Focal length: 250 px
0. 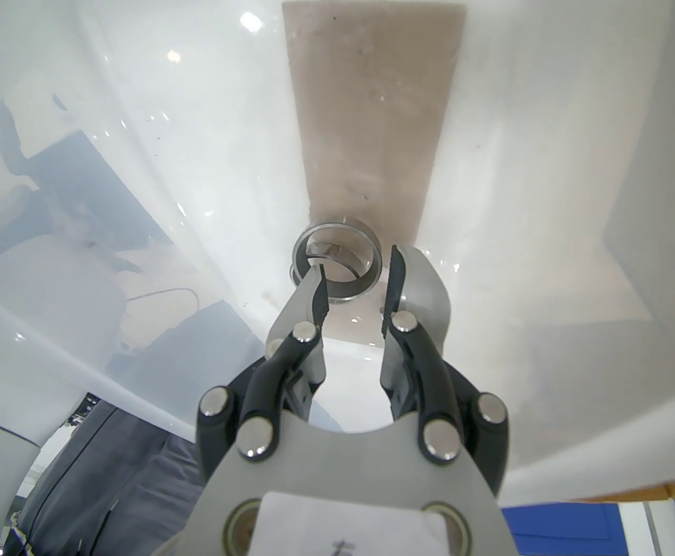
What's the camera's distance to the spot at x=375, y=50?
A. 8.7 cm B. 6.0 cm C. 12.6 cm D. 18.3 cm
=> A.
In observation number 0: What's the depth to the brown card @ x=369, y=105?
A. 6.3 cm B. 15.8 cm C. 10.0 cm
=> C.
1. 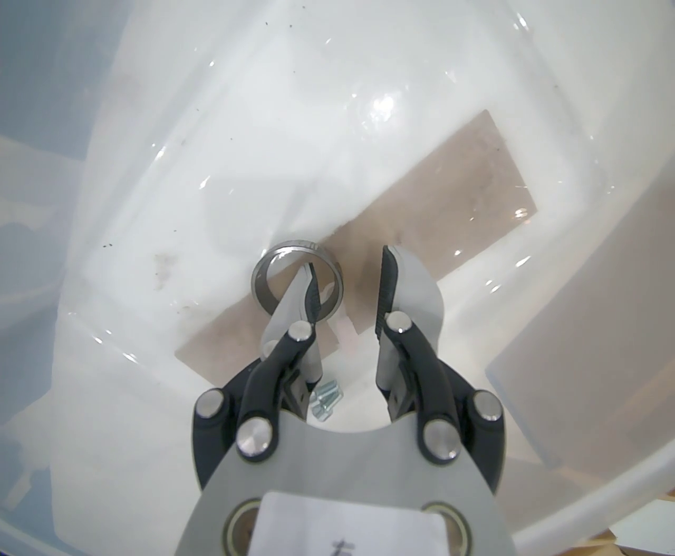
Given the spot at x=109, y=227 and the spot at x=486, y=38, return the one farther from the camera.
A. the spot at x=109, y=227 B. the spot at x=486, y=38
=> A.
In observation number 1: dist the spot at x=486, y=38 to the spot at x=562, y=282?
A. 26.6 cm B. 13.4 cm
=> B.
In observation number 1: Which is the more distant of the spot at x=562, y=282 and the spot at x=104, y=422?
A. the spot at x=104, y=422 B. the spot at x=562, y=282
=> A.
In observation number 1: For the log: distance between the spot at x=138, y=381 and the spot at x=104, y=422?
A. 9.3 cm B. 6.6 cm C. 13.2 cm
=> B.
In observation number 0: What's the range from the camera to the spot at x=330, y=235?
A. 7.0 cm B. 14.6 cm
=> B.
